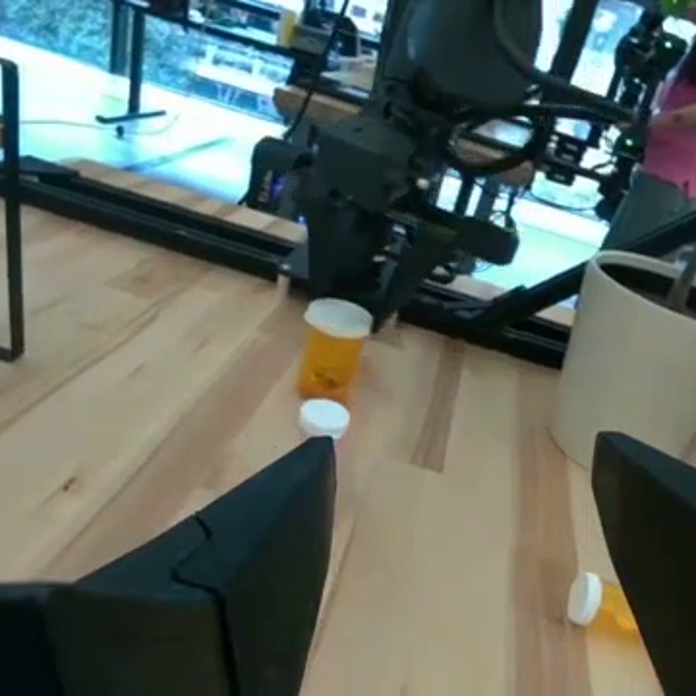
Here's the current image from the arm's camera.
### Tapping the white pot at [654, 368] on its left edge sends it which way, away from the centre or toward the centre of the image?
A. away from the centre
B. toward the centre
A. away from the centre

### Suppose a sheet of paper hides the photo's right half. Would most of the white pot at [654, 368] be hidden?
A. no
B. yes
B. yes

